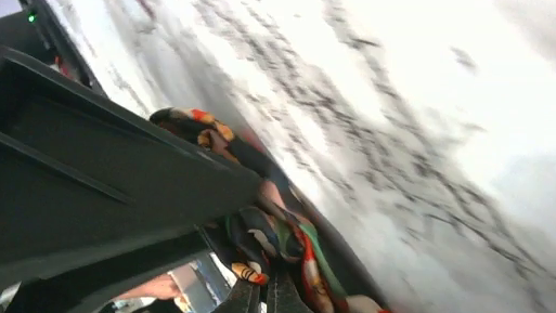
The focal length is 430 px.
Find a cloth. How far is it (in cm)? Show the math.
Location: (270, 231)
Edge pixels: (232, 270), (306, 213)
Apparent span = sqrt((306 - 232)^2 + (270 - 213)^2) = 93 px
Actual span ≈ 2.9 cm
Distance from the camera = focal length * actual span / apparent span = 430 * 2.9 / 93 = 13.4 cm
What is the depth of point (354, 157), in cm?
9.5
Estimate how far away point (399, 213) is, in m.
0.091
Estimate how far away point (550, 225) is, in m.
0.061
